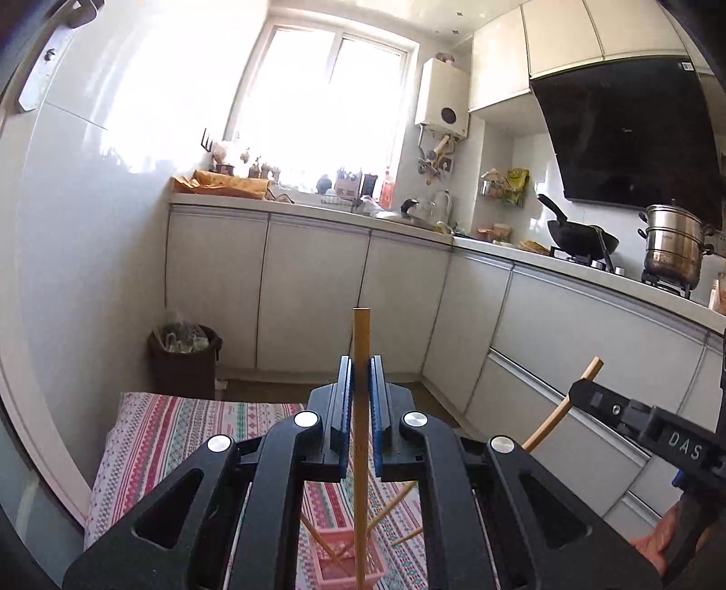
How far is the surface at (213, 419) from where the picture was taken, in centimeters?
47.1
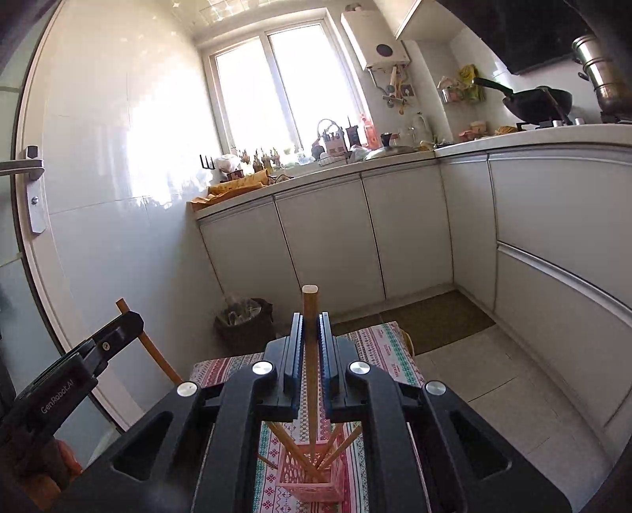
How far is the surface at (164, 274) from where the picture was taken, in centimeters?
76.3
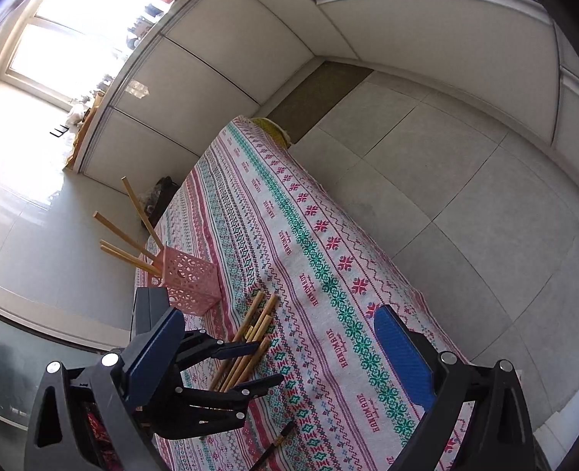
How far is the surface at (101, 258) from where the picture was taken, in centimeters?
70.0
